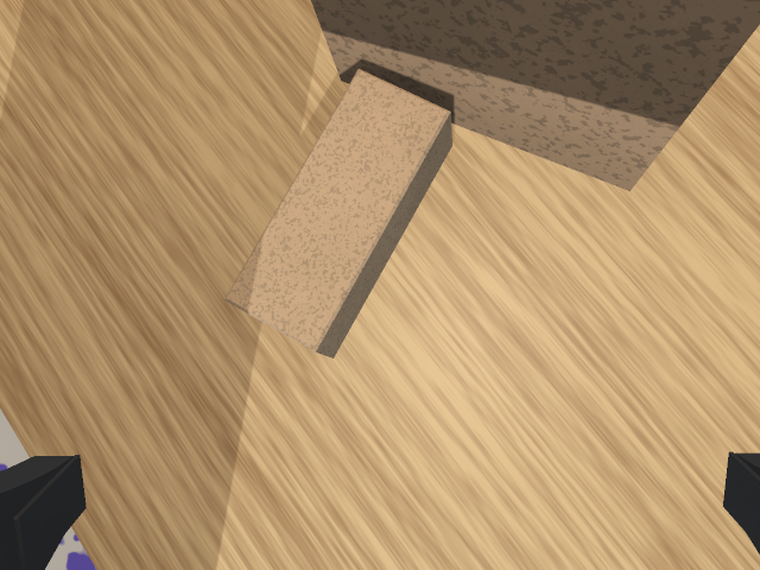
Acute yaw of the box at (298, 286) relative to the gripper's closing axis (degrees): 60
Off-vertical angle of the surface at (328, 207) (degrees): 90
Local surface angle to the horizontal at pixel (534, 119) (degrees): 90
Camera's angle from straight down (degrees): 12
